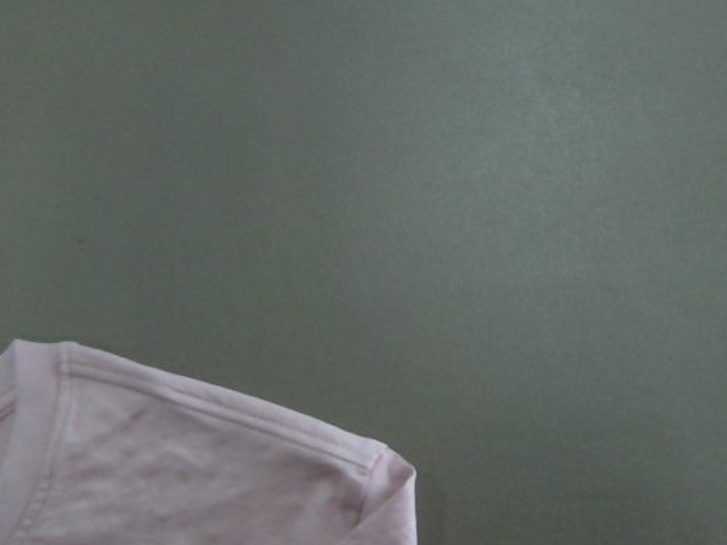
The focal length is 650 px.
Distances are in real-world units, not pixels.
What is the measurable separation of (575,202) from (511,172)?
2.9cm

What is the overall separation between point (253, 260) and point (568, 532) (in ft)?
0.52

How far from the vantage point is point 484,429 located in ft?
0.79

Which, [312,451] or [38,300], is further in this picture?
[38,300]

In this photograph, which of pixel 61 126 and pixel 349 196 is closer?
pixel 349 196

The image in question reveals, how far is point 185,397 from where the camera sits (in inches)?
10.08

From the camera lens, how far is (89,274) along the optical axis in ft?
0.92

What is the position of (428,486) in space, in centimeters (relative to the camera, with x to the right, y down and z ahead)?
(2.4, 7.8, 23.8)

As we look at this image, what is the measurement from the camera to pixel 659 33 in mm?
293

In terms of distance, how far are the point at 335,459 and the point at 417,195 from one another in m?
0.11

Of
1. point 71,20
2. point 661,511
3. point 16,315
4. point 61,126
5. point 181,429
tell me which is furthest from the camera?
point 71,20

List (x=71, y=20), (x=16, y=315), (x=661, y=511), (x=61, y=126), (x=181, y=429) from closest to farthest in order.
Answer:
(x=661, y=511), (x=181, y=429), (x=16, y=315), (x=61, y=126), (x=71, y=20)

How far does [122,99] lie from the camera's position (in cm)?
30.8

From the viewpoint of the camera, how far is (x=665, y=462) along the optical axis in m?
0.23

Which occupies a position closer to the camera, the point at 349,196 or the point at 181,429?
the point at 181,429

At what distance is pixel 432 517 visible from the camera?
23.3 cm

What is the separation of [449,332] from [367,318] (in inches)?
1.30

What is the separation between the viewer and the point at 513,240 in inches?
10.48

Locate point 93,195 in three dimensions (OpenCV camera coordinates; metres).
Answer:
(-0.119, -0.034, 0.293)

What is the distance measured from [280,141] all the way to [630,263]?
15.8 centimetres

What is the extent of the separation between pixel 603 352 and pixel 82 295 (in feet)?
0.70

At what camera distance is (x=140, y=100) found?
30.6 cm

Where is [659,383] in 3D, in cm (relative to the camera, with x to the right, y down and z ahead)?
(11.1, 4.2, 24.1)
